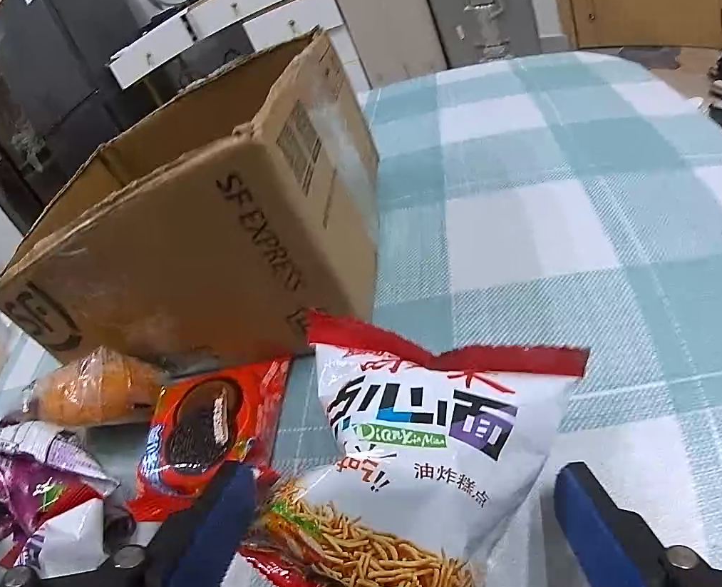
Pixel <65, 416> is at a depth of 18.5 cm.
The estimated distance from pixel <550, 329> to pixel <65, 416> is 24.2 cm.
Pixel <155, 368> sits 22.0 cm from the camera.
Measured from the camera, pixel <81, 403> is 18.6 cm away.
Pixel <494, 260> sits 21.9 cm from the camera.
